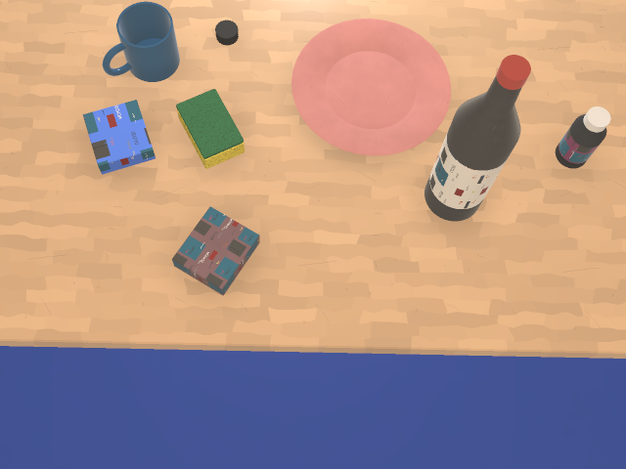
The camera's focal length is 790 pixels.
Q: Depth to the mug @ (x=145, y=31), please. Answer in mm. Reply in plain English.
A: 1110mm.
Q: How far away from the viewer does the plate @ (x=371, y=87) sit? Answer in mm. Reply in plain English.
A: Roughly 1113mm.
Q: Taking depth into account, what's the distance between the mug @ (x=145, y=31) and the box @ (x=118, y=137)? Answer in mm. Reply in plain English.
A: 172mm or so.
